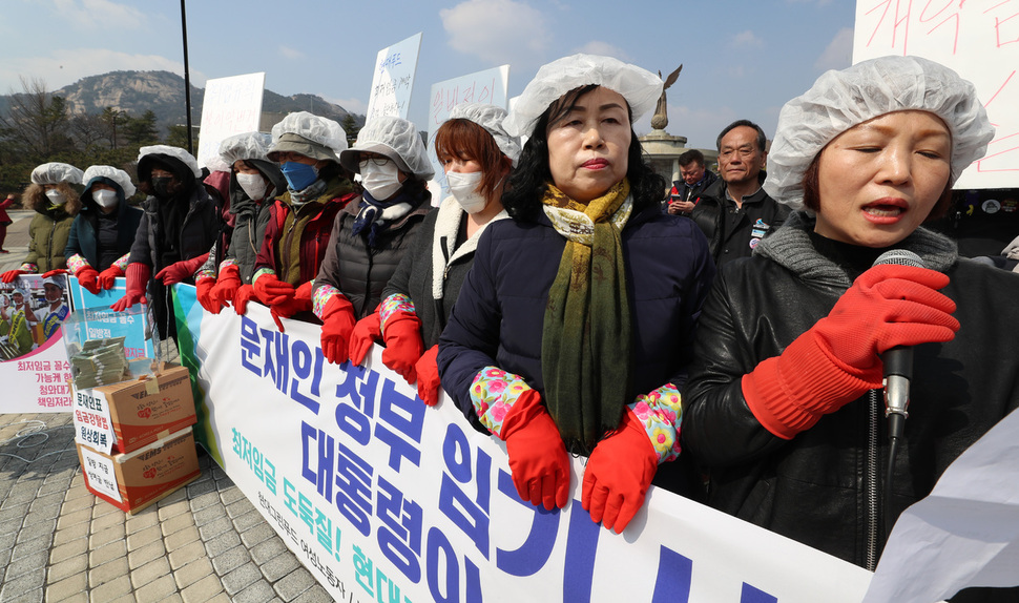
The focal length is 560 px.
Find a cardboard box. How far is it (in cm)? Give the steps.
Pixel: (136, 410)
Edge pixels: (75, 428), (190, 393)
Size in the image = sqrt((190 - 75)^2 + (428 - 393)^2) = 120 px
True size ≈ 46.3 cm
Distance = focal length * true size / size in the image = 560 * 46.3 / 120 = 216.1 cm
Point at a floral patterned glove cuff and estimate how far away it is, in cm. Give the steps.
Pixel: (661, 419)
Edge pixels: (652, 392), (671, 459)
Size in the image = sqrt((671 - 652)^2 + (459 - 392)^2) = 70 px
True size ≈ 12.0 cm
Distance = focal length * true size / size in the image = 560 * 12.0 / 70 = 96.0 cm
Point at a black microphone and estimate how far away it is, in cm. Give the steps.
Pixel: (897, 358)
Edge pixels: (895, 436), (899, 249)
Size in the image = sqrt((899 - 895)^2 + (436 - 249)^2) = 187 px
True size ≈ 22.2 cm
Distance = focal length * true size / size in the image = 560 * 22.2 / 187 = 66.5 cm
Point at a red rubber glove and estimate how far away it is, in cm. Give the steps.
Pixel: (849, 347)
Edge pixels: (754, 416), (948, 277)
Size in the image = sqrt((948 - 754)^2 + (416 - 277)^2) = 239 px
True size ≈ 30.6 cm
Distance = focal length * true size / size in the image = 560 * 30.6 / 239 = 71.7 cm
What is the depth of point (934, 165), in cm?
80.1
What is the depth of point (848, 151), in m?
0.826
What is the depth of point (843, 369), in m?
0.715
